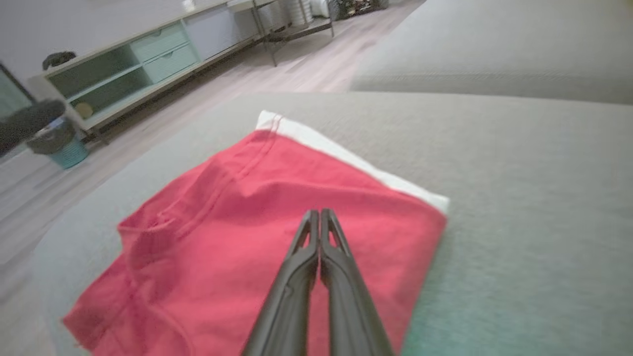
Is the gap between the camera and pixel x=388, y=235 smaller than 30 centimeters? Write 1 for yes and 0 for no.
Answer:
1
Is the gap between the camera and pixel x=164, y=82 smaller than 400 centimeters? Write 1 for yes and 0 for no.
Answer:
1
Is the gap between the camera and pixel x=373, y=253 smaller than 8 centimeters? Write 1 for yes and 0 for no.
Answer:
0
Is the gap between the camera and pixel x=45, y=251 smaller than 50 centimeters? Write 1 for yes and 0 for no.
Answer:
1
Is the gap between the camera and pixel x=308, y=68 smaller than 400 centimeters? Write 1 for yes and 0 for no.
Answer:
1
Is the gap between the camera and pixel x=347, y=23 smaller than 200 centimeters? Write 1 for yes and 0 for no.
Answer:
0
